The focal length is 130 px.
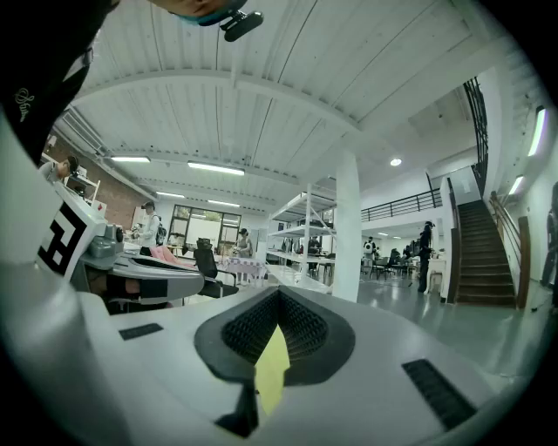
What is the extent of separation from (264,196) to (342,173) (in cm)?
345.4

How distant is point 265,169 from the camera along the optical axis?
3057 millimetres

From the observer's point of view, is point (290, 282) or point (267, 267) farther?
point (267, 267)

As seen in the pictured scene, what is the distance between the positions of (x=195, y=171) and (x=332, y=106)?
12.124ft

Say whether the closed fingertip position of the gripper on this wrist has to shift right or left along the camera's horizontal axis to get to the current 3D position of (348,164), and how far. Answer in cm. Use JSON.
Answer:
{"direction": "right", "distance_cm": 103.4}

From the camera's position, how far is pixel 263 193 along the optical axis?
182.21 inches

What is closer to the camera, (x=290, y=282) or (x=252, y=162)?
(x=290, y=282)

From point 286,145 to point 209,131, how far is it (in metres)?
1.40

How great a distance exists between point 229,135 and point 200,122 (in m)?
0.54

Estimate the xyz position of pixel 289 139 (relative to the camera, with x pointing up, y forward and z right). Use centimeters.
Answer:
(141.6, 204.5, 20.5)

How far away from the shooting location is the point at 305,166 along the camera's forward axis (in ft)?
9.11

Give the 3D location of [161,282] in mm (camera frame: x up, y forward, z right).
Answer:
(-58, 95, -111)

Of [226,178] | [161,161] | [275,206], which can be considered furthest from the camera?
[275,206]

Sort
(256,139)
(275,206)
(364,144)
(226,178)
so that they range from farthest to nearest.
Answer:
(275,206)
(226,178)
(256,139)
(364,144)

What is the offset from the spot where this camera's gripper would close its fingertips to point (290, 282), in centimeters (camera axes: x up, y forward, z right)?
(-91.6, 188.5, 21.2)

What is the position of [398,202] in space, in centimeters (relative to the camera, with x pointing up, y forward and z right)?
(96.4, 512.1, 589.0)

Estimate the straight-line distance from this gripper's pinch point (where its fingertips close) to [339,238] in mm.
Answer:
1728

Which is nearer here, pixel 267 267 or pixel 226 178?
pixel 267 267

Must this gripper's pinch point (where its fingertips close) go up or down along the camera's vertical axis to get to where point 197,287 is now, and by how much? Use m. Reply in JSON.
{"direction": "down", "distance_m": 0.026}

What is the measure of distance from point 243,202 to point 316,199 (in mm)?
3760

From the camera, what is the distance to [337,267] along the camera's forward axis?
155.5 cm

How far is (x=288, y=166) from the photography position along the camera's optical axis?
2865mm

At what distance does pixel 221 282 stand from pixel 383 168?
7.62 metres

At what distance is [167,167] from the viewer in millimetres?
3096

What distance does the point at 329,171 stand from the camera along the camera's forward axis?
2.25m

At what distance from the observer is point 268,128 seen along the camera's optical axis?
1834mm

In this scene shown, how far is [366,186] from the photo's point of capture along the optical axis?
244.55 inches
